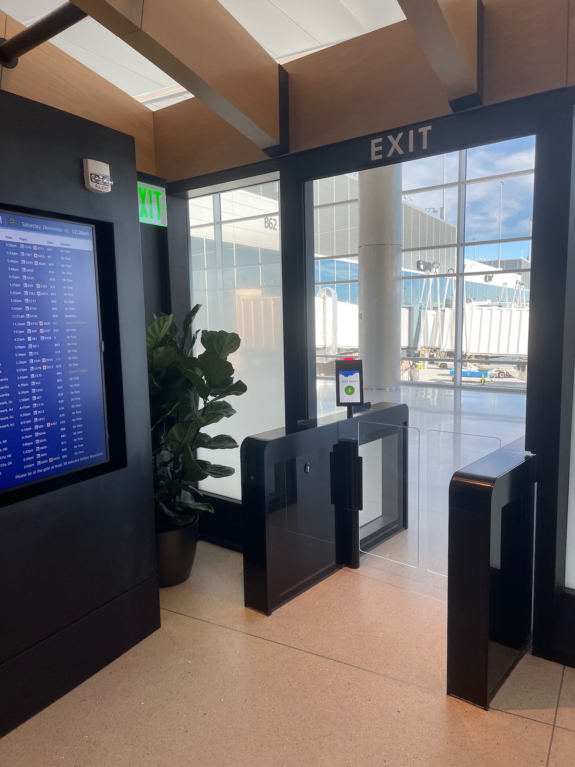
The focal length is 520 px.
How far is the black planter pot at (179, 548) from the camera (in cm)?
257.8
